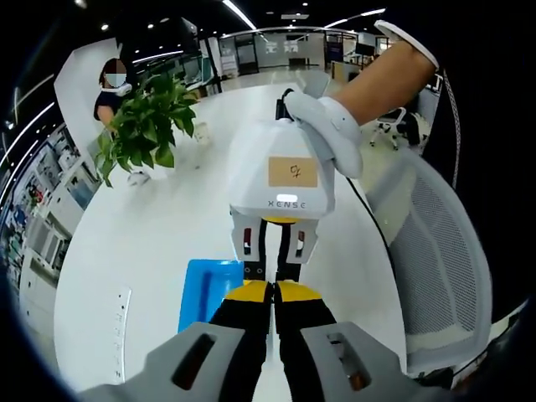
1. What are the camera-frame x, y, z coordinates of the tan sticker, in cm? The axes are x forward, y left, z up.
(8.9, -0.8, 1.5)
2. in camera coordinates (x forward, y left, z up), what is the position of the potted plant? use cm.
(33.7, 31.2, 24.4)
